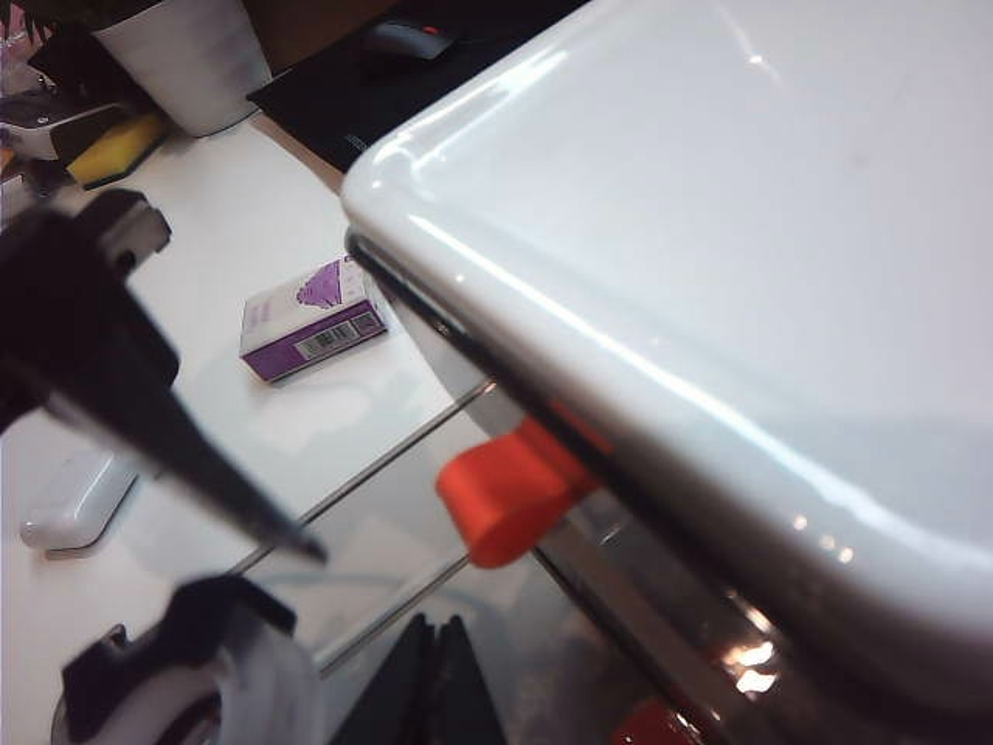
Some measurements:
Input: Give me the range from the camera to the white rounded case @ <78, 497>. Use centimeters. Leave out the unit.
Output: 34.7
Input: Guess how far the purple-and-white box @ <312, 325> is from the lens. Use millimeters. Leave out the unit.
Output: 368
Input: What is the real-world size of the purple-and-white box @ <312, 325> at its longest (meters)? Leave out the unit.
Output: 0.076
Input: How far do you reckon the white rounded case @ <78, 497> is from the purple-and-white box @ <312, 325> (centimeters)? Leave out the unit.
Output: 14.0
